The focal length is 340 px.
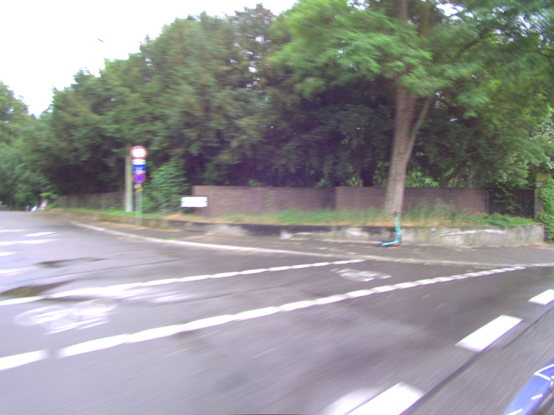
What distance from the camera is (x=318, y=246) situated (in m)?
11.6

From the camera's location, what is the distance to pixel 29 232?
14.1 meters

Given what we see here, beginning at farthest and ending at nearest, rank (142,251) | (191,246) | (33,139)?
1. (33,139)
2. (191,246)
3. (142,251)

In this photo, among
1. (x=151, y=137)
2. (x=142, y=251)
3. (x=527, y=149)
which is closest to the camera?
(x=142, y=251)

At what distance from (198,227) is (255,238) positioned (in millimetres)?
3020

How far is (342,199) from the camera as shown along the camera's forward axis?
643 inches

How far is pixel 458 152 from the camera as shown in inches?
571

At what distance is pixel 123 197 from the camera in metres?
21.0

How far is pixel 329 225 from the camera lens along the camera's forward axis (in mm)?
13094

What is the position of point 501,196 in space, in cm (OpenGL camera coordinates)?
(1182, 57, -1837)

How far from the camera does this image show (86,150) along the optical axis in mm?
21337

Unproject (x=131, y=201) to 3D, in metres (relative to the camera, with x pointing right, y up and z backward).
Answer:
(-8.31, 0.36, -19.47)

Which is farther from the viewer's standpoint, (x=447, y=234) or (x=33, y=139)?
(x=33, y=139)

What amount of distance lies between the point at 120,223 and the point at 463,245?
54.0 feet

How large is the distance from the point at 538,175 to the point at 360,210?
9048mm

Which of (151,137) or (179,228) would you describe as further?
(151,137)

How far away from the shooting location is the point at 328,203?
18.0 meters

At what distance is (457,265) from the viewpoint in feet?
30.9

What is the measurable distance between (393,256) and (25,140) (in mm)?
28558

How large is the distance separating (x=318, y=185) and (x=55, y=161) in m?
21.5

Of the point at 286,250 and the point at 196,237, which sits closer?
the point at 286,250

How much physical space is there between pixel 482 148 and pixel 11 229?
20.4m

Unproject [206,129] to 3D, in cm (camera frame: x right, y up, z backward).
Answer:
(-299, 315, -1438)
